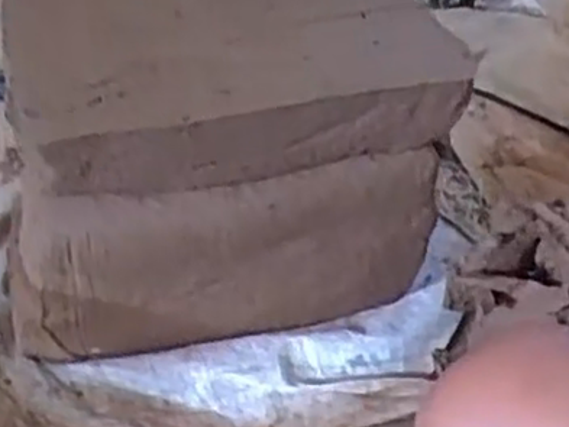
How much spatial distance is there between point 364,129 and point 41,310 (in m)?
0.276

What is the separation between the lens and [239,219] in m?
0.697

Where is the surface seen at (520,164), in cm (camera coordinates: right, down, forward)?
(25.1, -5.2, 102.3)

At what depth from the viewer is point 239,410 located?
742 mm

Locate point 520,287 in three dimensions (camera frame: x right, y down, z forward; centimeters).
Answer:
(17.6, 5.5, 71.2)

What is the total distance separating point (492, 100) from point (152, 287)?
0.541 m

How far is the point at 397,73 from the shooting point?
2.186ft

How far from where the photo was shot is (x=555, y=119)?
1.089 meters

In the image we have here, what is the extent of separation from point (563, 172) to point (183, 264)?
0.469m

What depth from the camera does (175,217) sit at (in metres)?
0.686

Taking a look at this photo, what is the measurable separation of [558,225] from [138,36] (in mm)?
346

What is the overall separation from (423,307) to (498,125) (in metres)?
0.344

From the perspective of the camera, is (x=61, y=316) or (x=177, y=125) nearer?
(x=177, y=125)

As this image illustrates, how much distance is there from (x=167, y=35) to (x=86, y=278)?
191mm

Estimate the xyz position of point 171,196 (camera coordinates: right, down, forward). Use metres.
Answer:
(-0.080, -0.012, 0.680)

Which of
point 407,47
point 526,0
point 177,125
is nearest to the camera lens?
point 177,125

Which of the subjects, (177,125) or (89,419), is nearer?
(177,125)

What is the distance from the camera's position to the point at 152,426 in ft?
2.380

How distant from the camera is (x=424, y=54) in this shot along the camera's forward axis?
687mm

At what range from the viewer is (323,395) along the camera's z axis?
750 millimetres

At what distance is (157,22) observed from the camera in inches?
28.72

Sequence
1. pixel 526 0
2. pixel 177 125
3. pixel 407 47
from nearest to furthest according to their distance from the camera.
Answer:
1. pixel 177 125
2. pixel 407 47
3. pixel 526 0

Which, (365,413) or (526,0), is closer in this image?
(365,413)
